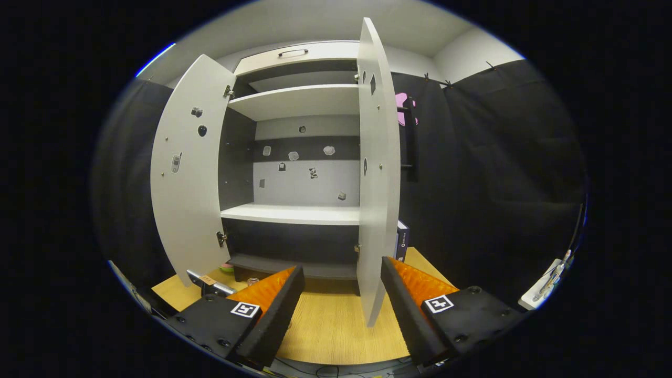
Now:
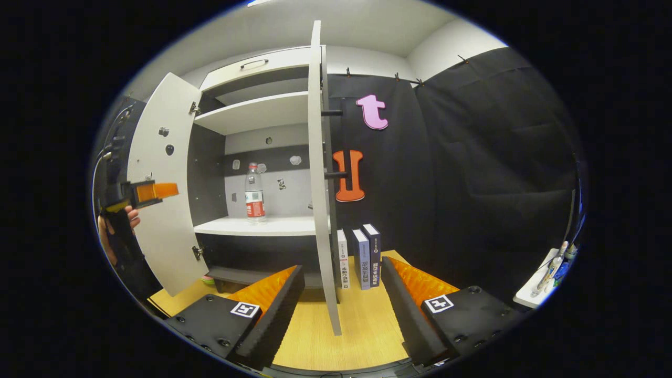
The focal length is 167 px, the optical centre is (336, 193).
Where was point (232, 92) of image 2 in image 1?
[267, 79]
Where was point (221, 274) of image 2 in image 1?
[243, 262]
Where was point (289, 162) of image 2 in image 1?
[322, 152]
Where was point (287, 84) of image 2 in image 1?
[326, 75]
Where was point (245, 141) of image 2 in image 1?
[277, 128]
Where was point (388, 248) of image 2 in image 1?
[408, 244]
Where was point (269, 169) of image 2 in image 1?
[301, 158]
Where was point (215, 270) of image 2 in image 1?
[237, 258]
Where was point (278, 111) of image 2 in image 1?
[318, 101]
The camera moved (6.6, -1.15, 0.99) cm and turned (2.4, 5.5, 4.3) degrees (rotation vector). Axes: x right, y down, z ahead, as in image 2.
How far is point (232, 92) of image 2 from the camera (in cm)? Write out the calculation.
In image 1: (267, 79)
Lens distortion: too large to triangulate
Depth ≈ 46.5 cm
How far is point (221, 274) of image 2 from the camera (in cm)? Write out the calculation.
In image 1: (243, 262)
Lens distortion: too large to triangulate
Depth ≈ 46.1 cm
